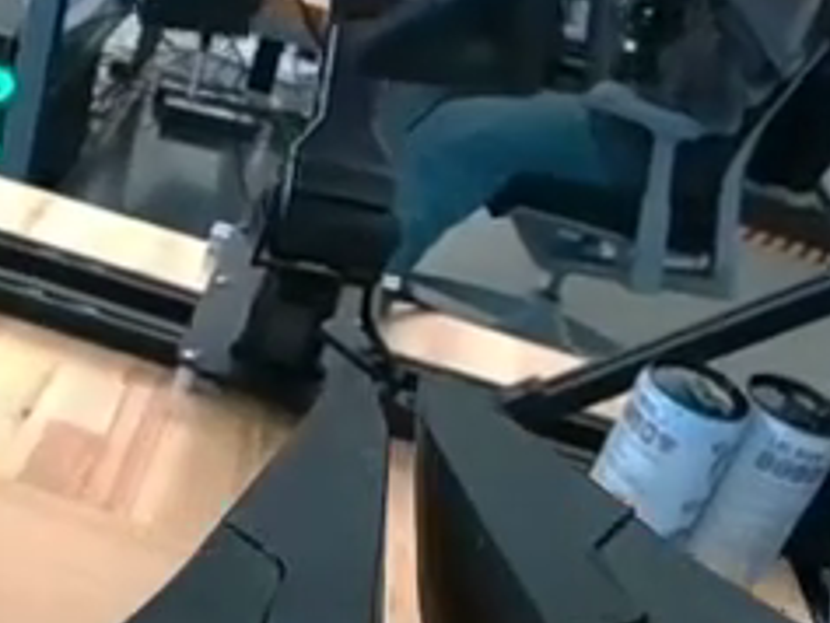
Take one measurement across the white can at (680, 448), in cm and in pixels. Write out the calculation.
Actual span ≈ 5.4 cm
Edges: (621, 415), (718, 470)
Span in pixels = √((718 − 621)² + (470 − 415)²) = 112 px
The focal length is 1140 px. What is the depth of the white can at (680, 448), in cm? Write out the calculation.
Depth = focal length × actual span / span in pixels = 1140 × 5.4 / 112 = 55.0 cm
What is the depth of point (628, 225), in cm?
210.8
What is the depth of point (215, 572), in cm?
6.8
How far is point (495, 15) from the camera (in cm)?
38.3
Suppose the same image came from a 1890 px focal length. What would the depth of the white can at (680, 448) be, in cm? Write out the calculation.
Depth = focal length × actual span / span in pixels = 1890 × 5.4 / 112 = 91.1 cm
